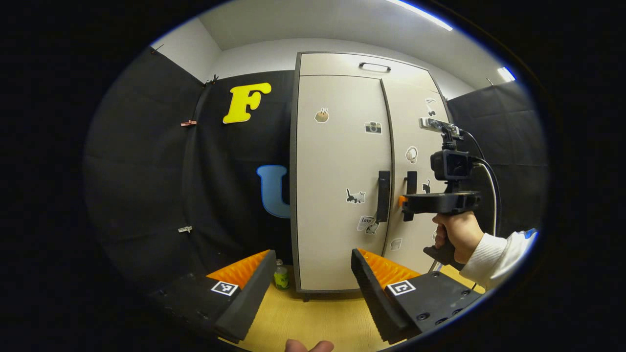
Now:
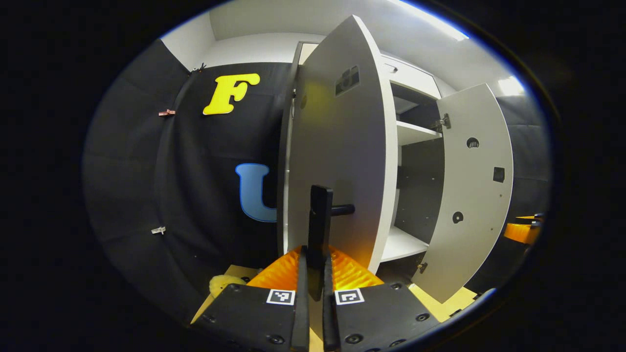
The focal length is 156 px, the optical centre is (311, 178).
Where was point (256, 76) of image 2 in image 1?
[267, 85]
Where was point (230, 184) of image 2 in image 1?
[252, 185]
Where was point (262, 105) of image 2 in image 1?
[277, 112]
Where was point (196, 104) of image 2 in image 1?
[215, 114]
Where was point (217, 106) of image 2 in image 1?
[236, 115]
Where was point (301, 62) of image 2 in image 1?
[304, 76]
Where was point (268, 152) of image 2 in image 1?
[285, 155]
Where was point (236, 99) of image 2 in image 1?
[252, 107]
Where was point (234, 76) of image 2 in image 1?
[246, 86]
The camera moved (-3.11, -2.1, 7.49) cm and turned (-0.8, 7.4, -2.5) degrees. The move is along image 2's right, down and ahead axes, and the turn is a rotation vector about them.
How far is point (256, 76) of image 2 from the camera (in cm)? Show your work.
Match in image 1: (267, 85)
Lens distortion: too large to triangulate
Depth by eye ≈ 65.6 cm
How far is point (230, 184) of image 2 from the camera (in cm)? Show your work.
Match in image 1: (252, 185)
Lens distortion: too large to triangulate
Depth by eye ≈ 65.3 cm
